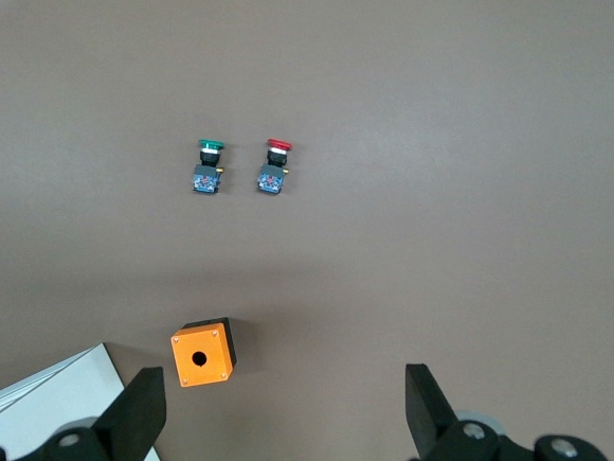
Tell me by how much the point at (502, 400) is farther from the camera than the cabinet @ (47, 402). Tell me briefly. 5.6 in more distance.
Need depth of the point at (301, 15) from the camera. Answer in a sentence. It's 24.0 in away.
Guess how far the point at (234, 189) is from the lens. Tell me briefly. 25.2 in, roughly.
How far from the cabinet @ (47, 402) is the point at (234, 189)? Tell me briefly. Estimated: 14.5 in.
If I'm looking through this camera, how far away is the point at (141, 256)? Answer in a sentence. I'd estimate 25.9 in.
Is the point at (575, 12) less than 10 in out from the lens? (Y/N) N.
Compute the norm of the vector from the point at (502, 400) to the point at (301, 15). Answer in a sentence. The distance is about 26.7 in.
